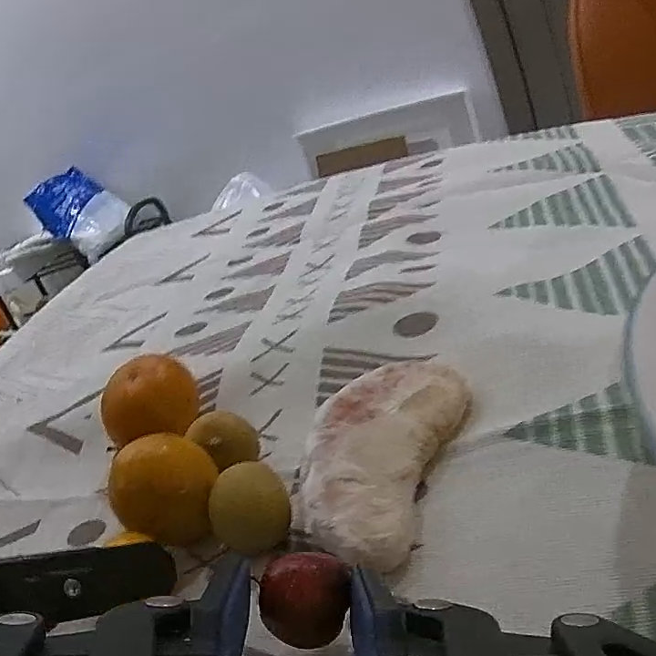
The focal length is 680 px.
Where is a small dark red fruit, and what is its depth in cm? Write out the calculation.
Pixel: (302, 588)
Edge pixels: (304, 552), (304, 648)
Size in the image = 648 - 552 = 96 px
Physical size ≈ 1.9 cm
Distance from the camera = focal length · physical size / size in the image = 680 · 1.9 / 96 = 13.5 cm
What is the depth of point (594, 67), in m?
0.534
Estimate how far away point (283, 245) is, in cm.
42.2
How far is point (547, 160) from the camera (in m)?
0.380
